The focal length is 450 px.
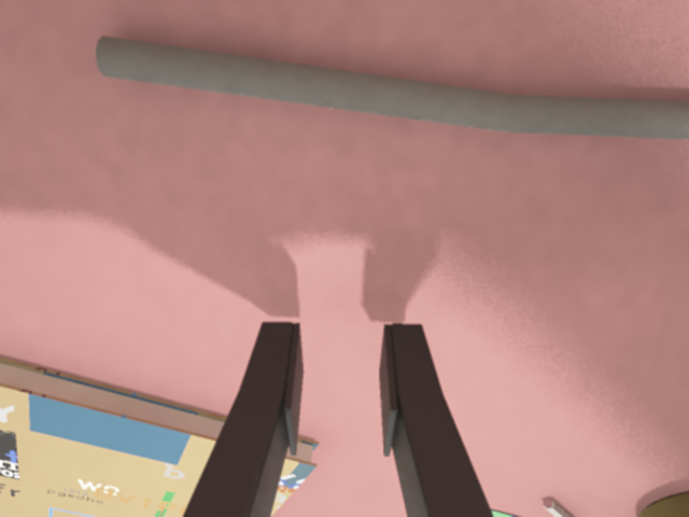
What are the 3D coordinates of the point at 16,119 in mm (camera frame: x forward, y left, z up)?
(88, 64, 27)

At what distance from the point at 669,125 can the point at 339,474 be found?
161 millimetres

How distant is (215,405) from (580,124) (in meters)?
0.134

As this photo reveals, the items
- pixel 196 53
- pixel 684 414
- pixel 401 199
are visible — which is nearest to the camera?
pixel 196 53

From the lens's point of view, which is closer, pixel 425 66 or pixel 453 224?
pixel 425 66

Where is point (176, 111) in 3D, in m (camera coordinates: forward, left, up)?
(0.085, 0.032, 0.028)

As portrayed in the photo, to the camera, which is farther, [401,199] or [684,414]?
[684,414]

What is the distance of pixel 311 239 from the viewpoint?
10.4cm

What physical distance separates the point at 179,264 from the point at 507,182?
3.09 inches

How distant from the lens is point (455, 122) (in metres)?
0.078

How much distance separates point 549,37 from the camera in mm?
74

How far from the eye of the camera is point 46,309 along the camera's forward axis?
124 millimetres

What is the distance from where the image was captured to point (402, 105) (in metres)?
0.076

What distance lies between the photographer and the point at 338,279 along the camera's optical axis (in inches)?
4.38

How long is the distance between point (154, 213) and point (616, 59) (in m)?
0.095

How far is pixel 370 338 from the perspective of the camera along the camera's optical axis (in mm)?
125

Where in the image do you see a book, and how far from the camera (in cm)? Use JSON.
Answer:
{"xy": [106, 449], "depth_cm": 15.6}

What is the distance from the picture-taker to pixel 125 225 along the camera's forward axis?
104mm
